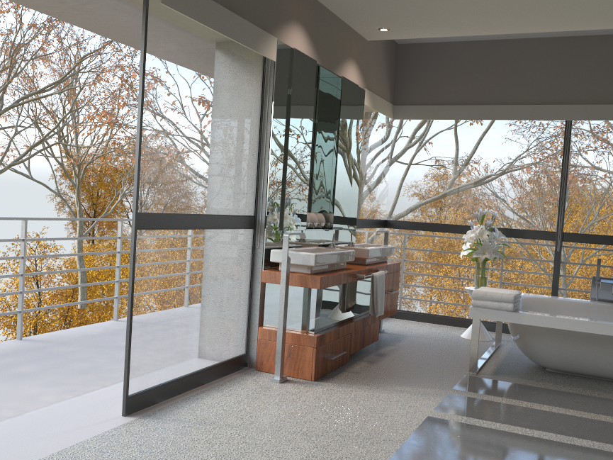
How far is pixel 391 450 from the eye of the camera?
3.07 meters

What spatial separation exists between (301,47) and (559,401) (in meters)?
3.09

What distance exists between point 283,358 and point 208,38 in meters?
4.84

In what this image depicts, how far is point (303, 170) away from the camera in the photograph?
486 cm

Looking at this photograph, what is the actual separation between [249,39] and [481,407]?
2.74 metres

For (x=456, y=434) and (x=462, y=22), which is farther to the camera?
(x=462, y=22)

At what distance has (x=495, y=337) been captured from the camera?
6182 mm

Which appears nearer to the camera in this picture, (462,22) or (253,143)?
(462,22)

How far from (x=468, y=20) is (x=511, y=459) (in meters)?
3.56

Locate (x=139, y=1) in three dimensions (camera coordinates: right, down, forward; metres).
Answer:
(-0.99, -1.35, 3.76)

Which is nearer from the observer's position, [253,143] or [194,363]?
[194,363]

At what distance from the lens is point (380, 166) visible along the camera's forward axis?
28.2 feet

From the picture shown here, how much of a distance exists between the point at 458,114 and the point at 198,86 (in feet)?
9.59

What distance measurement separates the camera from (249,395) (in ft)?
12.6

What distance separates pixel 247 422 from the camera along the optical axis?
11.0 ft

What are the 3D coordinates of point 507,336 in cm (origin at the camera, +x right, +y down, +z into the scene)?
(202, 107, 626)

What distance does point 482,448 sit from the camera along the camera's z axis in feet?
10.4

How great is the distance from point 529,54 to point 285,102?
10.0 ft

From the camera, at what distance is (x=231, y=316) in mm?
6541

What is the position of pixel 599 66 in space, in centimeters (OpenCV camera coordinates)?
(282, -157, 599)

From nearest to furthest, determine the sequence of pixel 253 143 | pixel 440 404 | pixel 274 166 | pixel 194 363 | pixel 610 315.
pixel 440 404
pixel 274 166
pixel 610 315
pixel 194 363
pixel 253 143

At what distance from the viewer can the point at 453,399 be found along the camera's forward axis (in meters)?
3.99

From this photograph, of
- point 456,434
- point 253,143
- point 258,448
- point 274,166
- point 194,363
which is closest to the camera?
point 258,448
